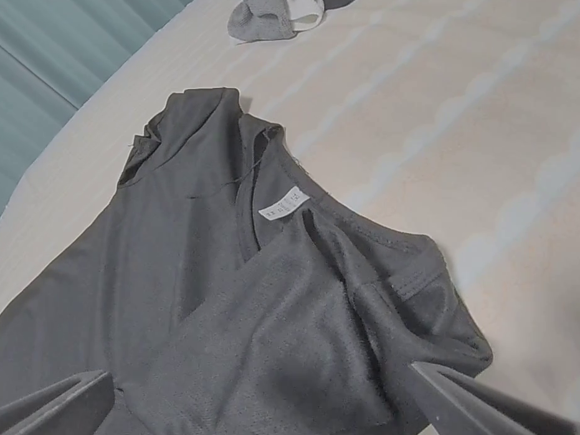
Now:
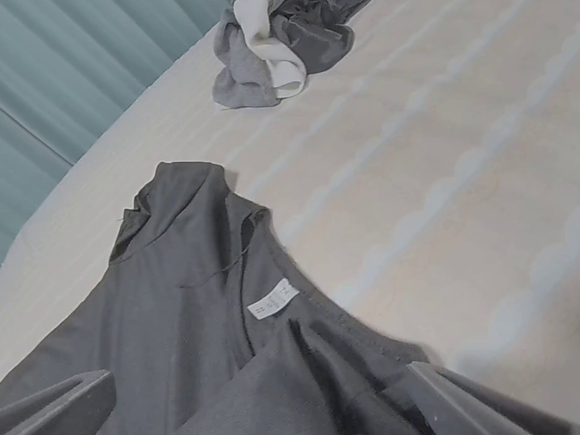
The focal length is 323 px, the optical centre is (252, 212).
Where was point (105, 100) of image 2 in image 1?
[114, 44]
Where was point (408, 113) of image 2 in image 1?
[424, 42]
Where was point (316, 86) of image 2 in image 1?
[333, 20]
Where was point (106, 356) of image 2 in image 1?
[112, 272]
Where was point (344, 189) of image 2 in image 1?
[358, 107]
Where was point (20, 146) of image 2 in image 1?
[27, 89]
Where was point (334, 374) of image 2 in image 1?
[343, 262]
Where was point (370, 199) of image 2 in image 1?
[382, 115]
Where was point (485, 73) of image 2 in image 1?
[501, 11]
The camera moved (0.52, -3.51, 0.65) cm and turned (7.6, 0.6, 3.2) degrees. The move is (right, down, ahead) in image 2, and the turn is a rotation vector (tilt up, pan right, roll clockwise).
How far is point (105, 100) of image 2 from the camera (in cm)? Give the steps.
In image 1: (114, 44)
Lens distortion: too large to triangulate
Depth ≈ 154.4 cm
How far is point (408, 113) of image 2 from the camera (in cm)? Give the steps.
In image 1: (424, 42)
Lens distortion: too large to triangulate
Depth ≈ 23.4 cm
